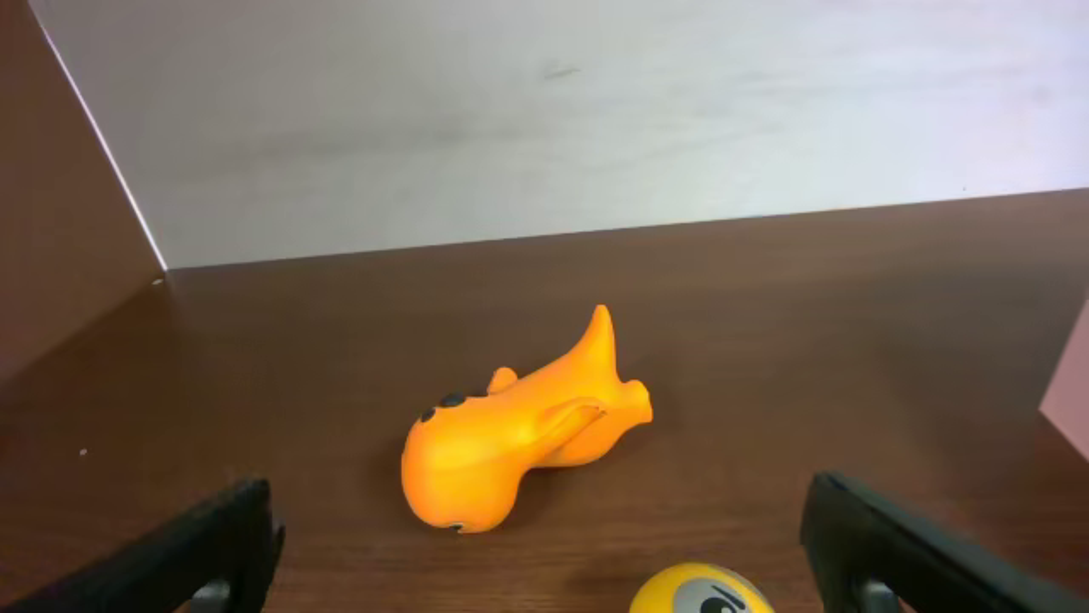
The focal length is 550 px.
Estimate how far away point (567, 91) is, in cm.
55.4
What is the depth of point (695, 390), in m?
0.372
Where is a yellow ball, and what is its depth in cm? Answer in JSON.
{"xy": [693, 588], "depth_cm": 19.4}
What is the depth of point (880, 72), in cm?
52.3
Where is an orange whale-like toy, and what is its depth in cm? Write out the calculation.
Position in the image: (550, 418)
Edge pixels: (408, 499), (616, 374)
Size in the image = sqrt((616 - 408)**2 + (499 - 374)**2) = 243 px
Actual size ~ 12.8 cm
Depth = focal length * actual size / size in the image = 550 * 12.8 / 243 = 29.0 cm
